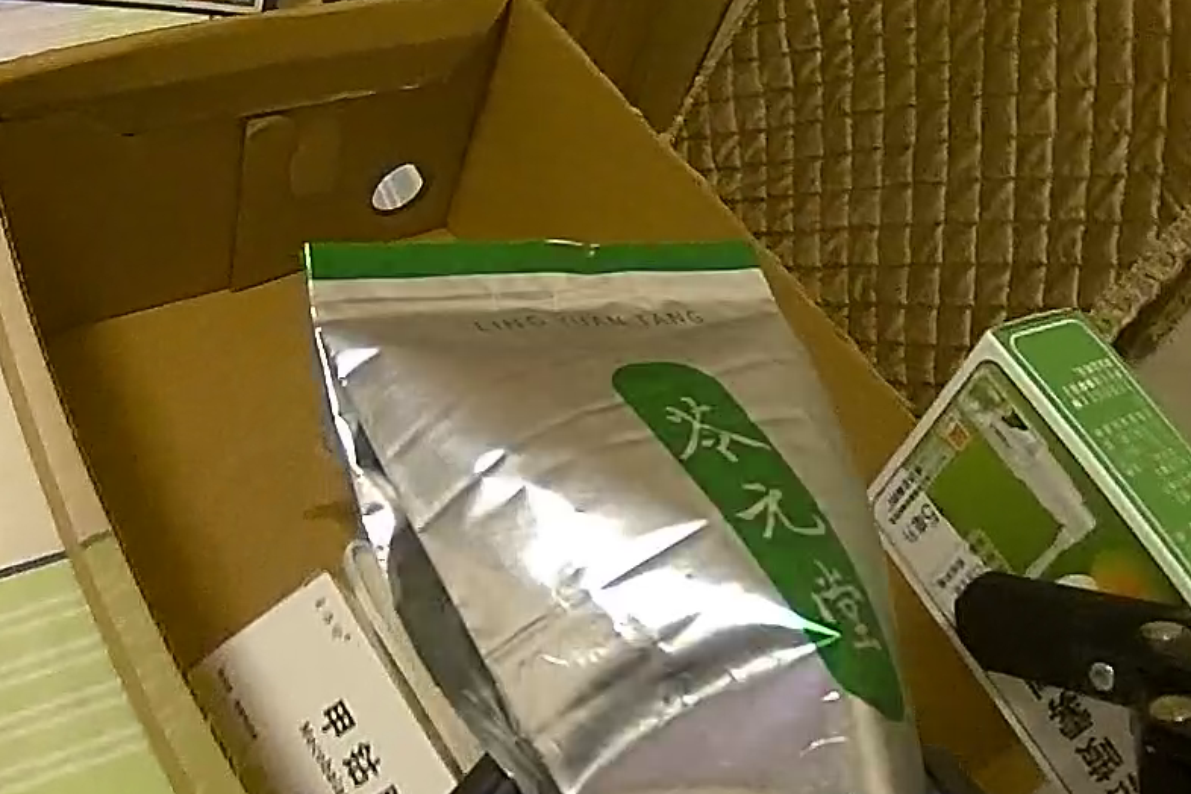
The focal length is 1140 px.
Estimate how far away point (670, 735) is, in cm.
12.3
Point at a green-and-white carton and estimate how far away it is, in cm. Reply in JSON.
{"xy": [1044, 465], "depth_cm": 20.2}
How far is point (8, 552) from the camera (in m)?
0.331
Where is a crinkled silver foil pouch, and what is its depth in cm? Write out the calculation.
Pixel: (614, 520)
Endpoints: (455, 702), (887, 590)
Size in pixels = √((887 − 455)² + (702 − 590)²) = 446 px
Actual size ≈ 5.3 cm
Depth = focal length × actual size ÷ size in pixels = 1140 × 5.3 ÷ 446 = 13.5 cm
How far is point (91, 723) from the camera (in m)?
0.313
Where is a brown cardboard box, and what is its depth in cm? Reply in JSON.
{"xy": [159, 178], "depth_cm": 35.8}
